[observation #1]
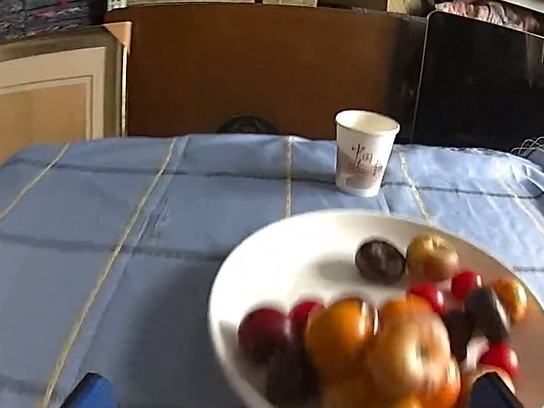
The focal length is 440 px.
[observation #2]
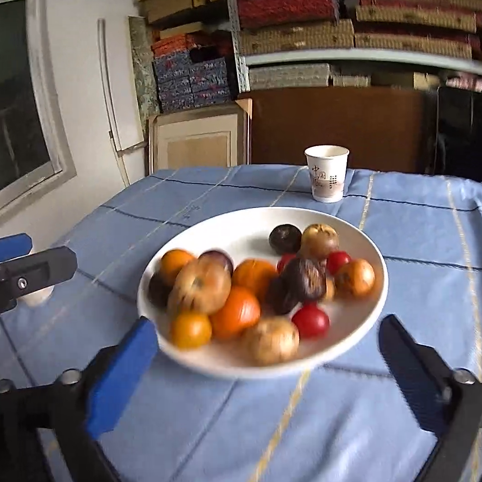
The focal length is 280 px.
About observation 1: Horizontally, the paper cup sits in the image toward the right.
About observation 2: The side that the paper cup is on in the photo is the right.
